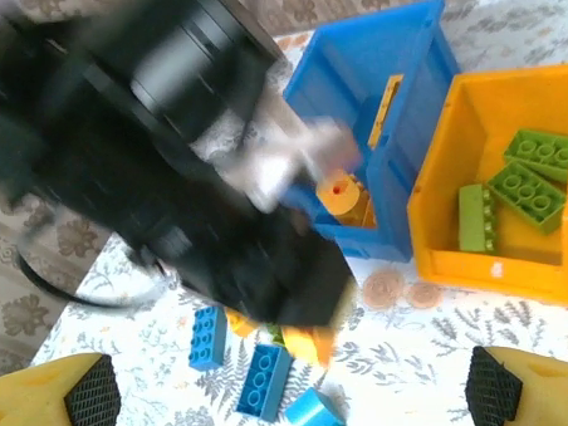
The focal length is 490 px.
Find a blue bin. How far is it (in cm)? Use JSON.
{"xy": [351, 59], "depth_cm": 56.8}
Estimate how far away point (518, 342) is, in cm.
36.0
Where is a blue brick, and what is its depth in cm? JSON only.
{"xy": [262, 393], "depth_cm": 43.6}
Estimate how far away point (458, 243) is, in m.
0.422
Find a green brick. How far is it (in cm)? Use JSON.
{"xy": [547, 153], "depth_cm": 41.4}
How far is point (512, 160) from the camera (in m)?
0.421
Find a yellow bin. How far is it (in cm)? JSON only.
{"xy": [543, 98], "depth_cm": 40.5}
